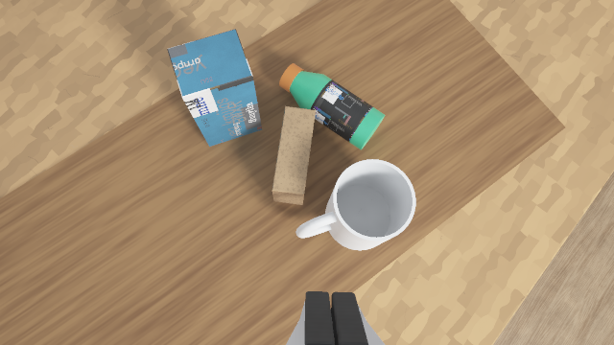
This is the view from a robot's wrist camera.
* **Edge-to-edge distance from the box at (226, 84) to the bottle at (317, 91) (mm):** 33
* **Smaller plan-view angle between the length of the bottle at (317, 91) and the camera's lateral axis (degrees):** 36
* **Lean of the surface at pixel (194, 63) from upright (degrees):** 90
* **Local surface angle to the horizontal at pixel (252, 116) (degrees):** 90
